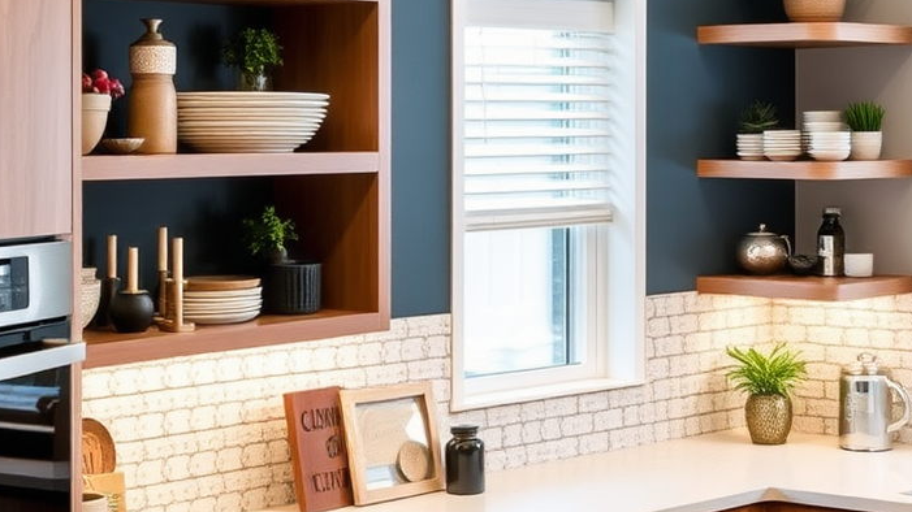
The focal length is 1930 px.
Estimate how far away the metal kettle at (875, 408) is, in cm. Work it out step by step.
Edge pixels: (873, 353), (873, 452)
Real span ≈ 25.7 cm
Apparent span = 452 − 353 = 99 px
Depth = focal length × real span ÷ apparent span = 1930 × 25.7 ÷ 99 = 501.0 cm
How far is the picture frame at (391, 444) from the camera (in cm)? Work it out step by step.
Edge pixels: (385, 385), (400, 498)
Real span ≈ 25.7 cm
Apparent span = √((400 − 385)² + (498 − 385)²) = 114 px
Depth = focal length × real span ÷ apparent span = 1930 × 25.7 ÷ 114 = 435.1 cm
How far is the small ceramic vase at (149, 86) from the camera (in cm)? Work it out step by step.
Edge pixels: (152, 18), (152, 154)
Real span ≈ 26.0 cm
Apparent span = 154 − 18 = 136 px
Depth = focal length × real span ÷ apparent span = 1930 × 26.0 ÷ 136 = 369.0 cm
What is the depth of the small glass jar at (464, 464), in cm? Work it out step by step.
Edge pixels: (464, 424), (466, 495)
Real span ≈ 16.0 cm
Apparent span = √((466 − 464)² + (495 − 424)²) = 71 px
Depth = focal length × real span ÷ apparent span = 1930 × 16.0 ÷ 71 = 434.9 cm
